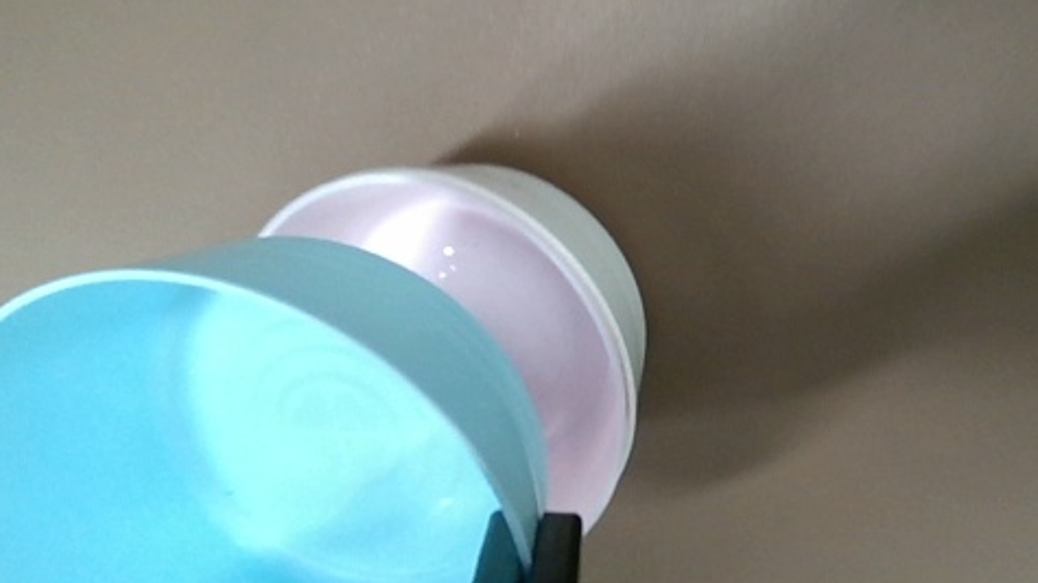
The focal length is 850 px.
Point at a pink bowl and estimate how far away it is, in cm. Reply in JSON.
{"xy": [538, 330], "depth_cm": 25.4}
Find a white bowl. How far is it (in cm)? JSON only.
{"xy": [602, 276], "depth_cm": 23.5}
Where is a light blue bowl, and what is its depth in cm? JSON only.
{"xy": [219, 453], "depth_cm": 19.6}
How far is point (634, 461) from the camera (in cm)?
28.3
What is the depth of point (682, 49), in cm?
23.0
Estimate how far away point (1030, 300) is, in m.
0.220
